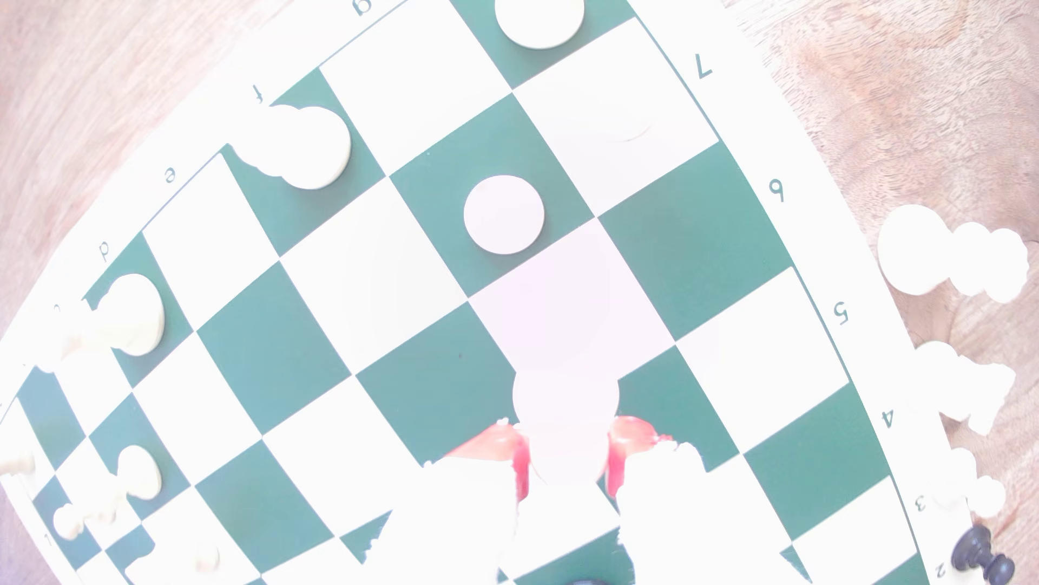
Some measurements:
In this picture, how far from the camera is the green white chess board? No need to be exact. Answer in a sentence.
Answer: That's 16 centimetres.
